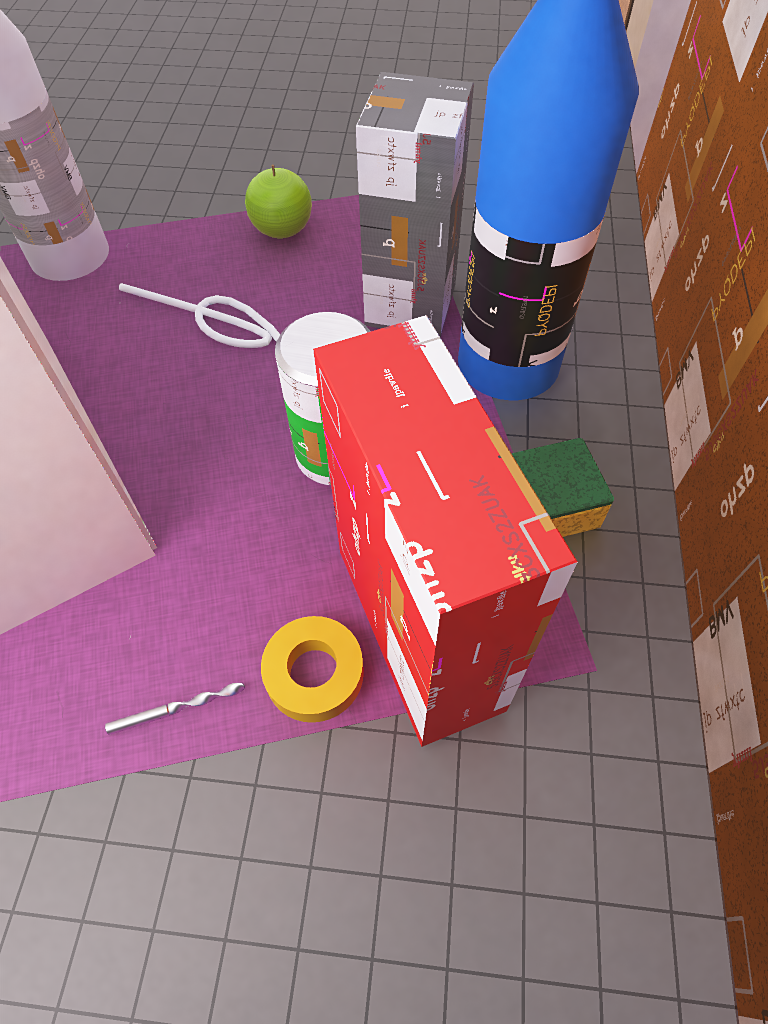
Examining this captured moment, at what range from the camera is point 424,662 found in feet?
1.110

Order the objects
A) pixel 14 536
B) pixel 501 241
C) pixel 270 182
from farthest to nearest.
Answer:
pixel 270 182 > pixel 501 241 > pixel 14 536

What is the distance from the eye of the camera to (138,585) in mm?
511

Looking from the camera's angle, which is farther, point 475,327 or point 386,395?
point 475,327

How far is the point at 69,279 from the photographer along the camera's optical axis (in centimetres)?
68.0

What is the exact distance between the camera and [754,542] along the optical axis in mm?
678

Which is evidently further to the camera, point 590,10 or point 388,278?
point 388,278

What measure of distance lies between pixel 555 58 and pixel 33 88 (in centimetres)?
41.2

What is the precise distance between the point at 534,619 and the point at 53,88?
0.903 m

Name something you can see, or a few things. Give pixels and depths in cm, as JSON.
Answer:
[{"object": "box", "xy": [436, 526], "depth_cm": 29.1}]

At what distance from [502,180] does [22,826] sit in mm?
489

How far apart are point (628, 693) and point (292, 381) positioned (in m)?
0.298

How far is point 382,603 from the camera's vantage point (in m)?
0.405

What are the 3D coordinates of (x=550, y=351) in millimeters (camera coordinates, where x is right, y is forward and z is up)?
(130, 556, 125)

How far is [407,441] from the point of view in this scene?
0.314m

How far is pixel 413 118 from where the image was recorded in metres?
0.491

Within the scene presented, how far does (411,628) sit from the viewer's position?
1.121 ft

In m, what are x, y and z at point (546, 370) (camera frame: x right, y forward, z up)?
(0.131, 0.575, 0.114)
